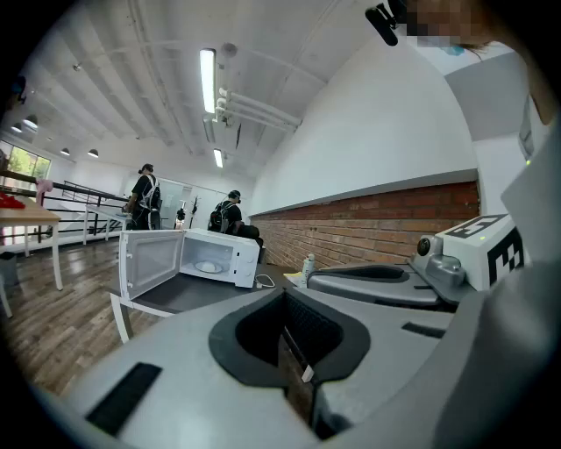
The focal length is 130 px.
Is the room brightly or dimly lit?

Brightly lit

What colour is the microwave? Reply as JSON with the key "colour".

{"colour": "white"}

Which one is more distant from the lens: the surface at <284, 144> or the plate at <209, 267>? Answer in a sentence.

It would be the surface at <284, 144>.

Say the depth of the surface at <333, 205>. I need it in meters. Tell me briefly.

About 1.02 metres from the camera.

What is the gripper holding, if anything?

Nothing that can be clearly seen

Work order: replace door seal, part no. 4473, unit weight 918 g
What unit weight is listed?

918 g

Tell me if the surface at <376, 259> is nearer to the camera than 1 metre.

Yes

